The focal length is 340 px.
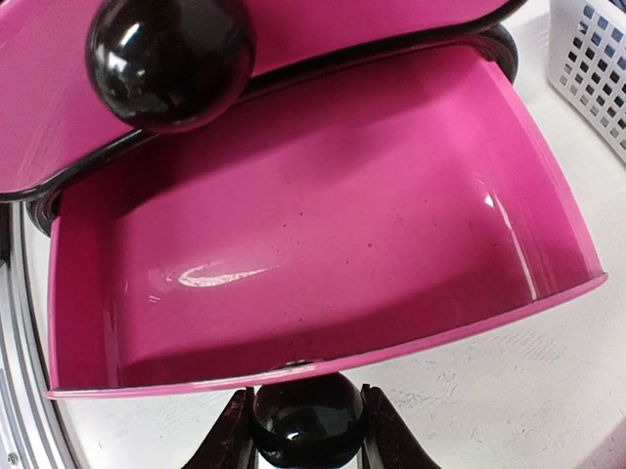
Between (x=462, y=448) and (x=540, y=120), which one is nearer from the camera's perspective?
(x=462, y=448)

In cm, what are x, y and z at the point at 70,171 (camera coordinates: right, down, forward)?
(-7.3, -2.0, 8.6)

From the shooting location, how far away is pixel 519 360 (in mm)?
148

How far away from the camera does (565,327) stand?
146 mm

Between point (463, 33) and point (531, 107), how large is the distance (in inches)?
6.55

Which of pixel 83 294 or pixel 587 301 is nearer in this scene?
pixel 83 294

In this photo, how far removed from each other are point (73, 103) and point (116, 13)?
35mm

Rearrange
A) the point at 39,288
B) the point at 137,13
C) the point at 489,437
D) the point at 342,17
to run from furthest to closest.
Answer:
the point at 39,288, the point at 489,437, the point at 342,17, the point at 137,13

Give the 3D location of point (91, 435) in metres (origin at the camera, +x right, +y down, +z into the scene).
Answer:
(-0.156, 0.145, 0.180)

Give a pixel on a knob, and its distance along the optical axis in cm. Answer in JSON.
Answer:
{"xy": [308, 418], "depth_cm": 7.3}

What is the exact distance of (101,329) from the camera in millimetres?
116

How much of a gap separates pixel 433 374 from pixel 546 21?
1.059 feet

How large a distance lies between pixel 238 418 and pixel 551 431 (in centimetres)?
17.3

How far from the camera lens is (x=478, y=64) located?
0.098 metres

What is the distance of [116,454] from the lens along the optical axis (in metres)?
0.172

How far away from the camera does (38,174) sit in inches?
3.19

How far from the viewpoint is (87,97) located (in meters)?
0.066

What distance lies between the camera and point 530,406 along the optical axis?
0.138 m
